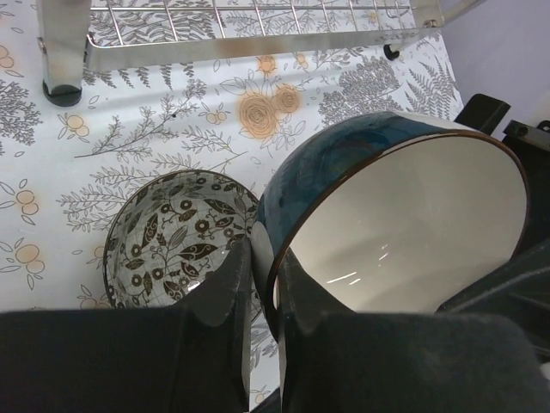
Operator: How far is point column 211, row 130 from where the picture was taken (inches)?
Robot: Approximately 11.4 inches
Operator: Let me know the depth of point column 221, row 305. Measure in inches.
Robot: Approximately 3.1 inches
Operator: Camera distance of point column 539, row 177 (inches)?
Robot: Approximately 7.2 inches
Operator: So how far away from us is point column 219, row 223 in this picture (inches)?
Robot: Approximately 10.5 inches
